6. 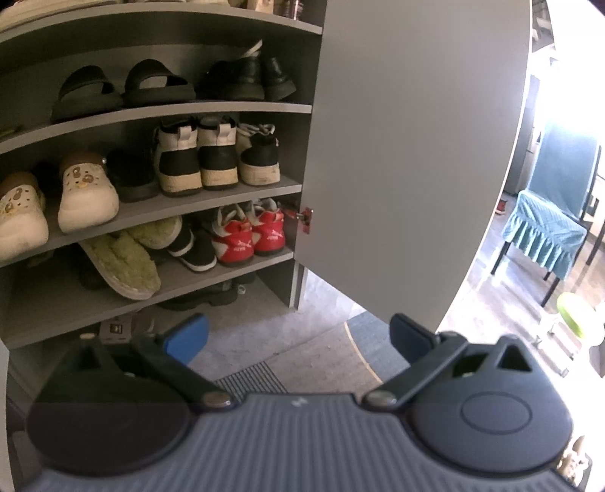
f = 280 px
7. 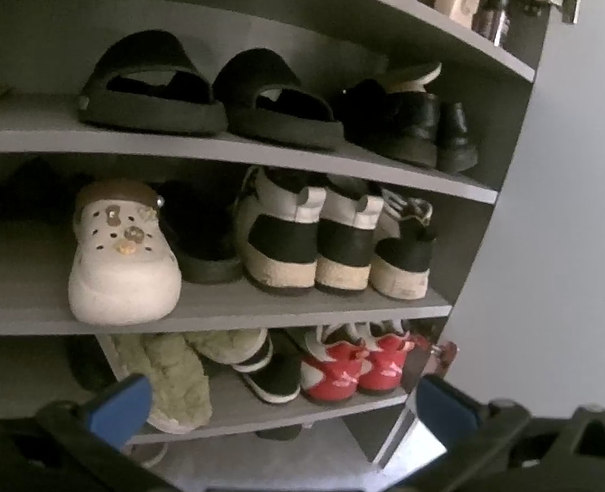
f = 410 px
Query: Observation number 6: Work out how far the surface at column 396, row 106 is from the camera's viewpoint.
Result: ~39.5 cm
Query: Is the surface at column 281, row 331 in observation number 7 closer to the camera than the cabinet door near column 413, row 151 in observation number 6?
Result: no
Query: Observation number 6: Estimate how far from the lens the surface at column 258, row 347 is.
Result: ~62.8 cm
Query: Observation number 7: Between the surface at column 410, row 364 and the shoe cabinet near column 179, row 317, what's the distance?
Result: ~40.3 cm
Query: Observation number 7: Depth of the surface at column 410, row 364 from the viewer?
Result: ~63.7 cm
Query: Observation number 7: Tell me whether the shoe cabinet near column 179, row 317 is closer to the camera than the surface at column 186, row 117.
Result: no
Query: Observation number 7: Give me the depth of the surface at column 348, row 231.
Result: ~49.7 cm
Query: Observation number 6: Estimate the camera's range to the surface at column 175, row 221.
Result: ~49.2 cm
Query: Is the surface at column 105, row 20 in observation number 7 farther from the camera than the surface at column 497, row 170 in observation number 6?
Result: yes
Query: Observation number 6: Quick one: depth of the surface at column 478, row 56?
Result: ~26.6 cm
